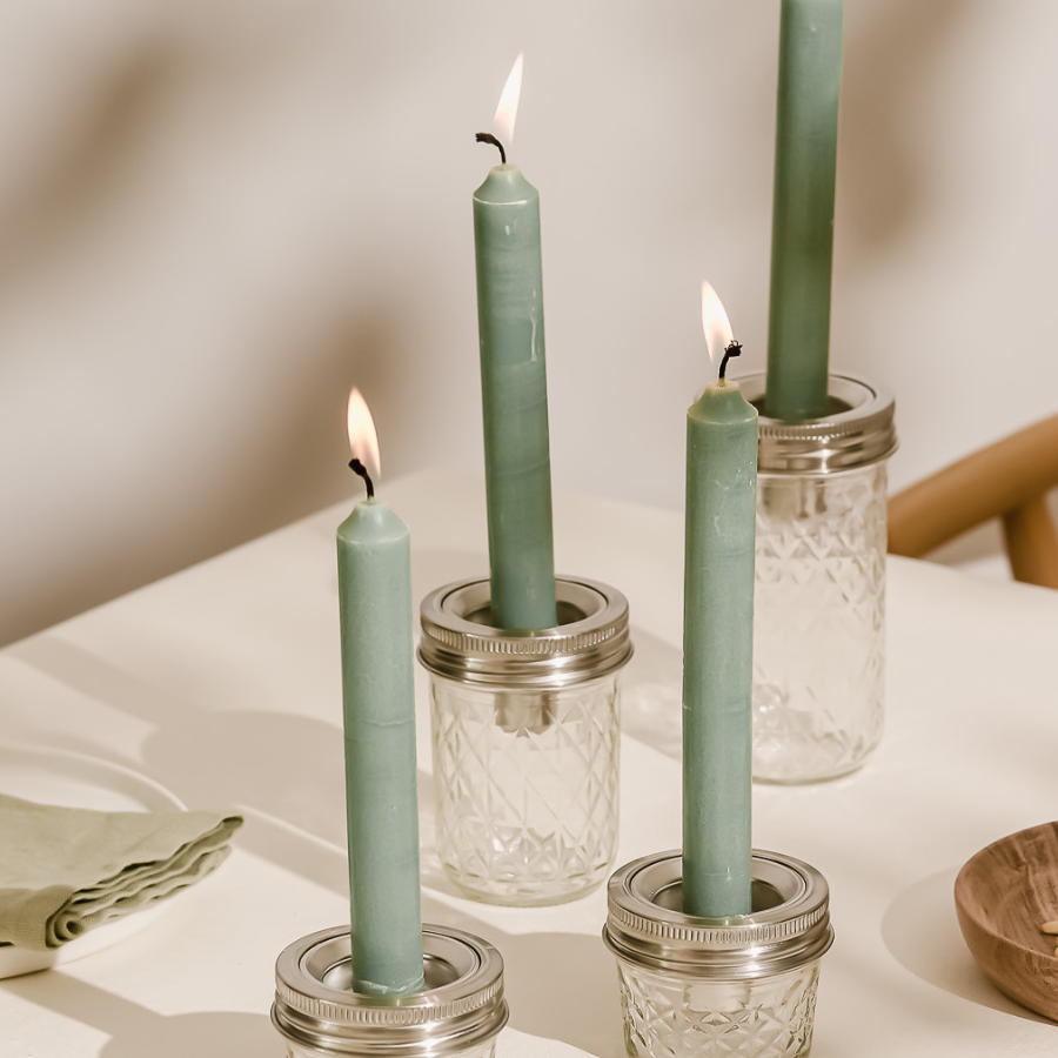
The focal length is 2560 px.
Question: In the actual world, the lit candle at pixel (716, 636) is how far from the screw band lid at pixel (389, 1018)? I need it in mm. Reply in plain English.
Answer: It comes to 159 millimeters.

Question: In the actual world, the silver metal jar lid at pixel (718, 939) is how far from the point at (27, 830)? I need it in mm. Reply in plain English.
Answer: It comes to 343 millimeters.

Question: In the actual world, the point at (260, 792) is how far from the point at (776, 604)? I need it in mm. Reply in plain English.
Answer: It comes to 242 millimeters.

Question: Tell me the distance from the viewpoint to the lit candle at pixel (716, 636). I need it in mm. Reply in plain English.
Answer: The camera is 817 millimeters from the lit candle at pixel (716, 636).

